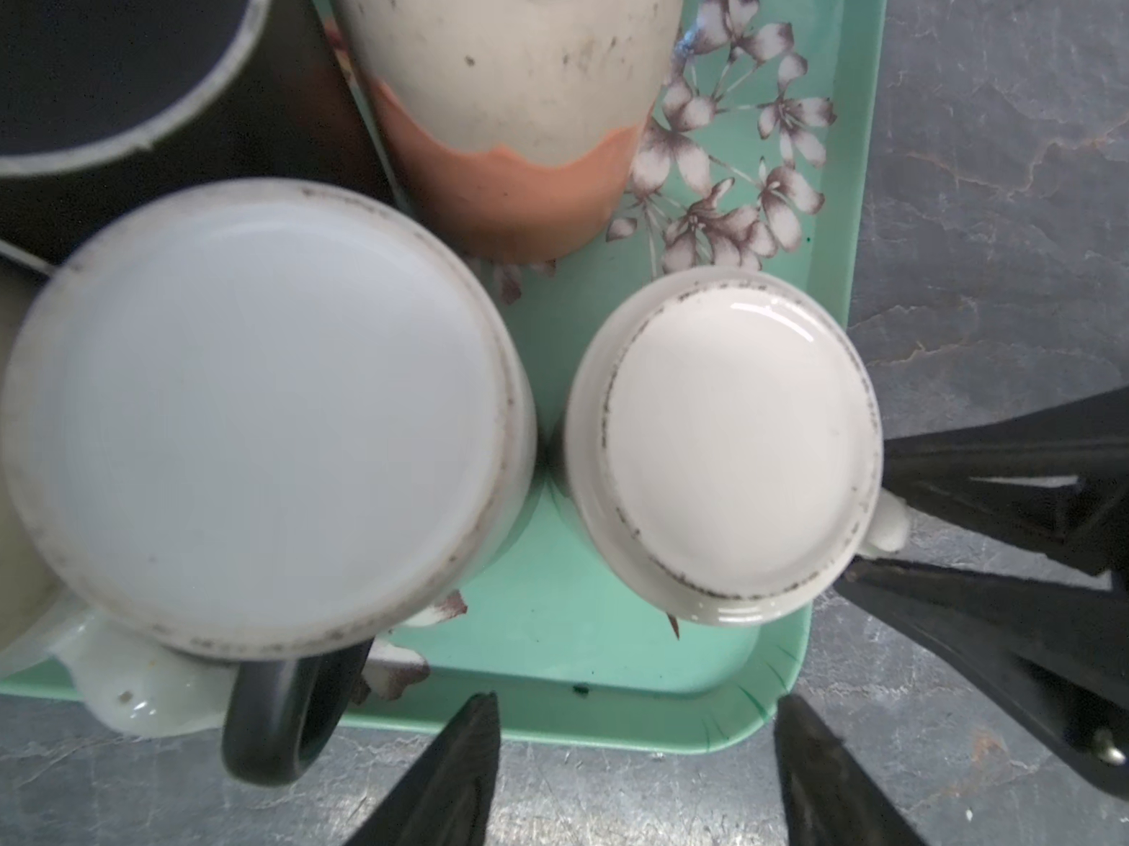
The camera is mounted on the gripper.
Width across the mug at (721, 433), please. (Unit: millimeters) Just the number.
76
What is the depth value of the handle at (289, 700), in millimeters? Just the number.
103
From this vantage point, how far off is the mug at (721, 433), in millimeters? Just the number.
110
